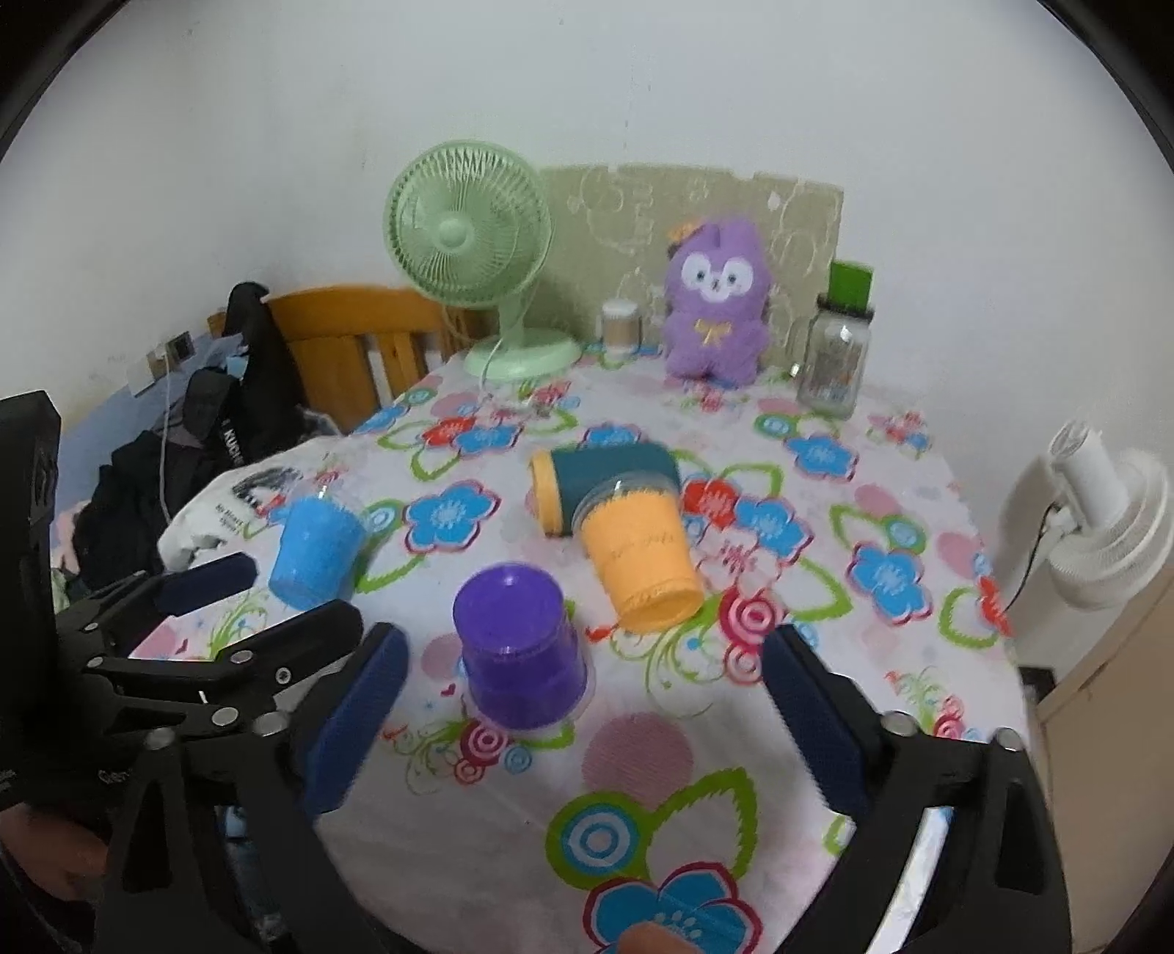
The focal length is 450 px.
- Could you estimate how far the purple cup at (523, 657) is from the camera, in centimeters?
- 19.0 cm.
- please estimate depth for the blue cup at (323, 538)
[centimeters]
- 29.0 cm.
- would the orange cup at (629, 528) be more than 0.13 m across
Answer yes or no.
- No.
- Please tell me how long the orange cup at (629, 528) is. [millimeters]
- 100 mm.
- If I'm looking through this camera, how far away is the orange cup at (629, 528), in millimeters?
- 270 mm.
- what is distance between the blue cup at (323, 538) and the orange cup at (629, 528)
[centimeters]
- 21.7 cm.
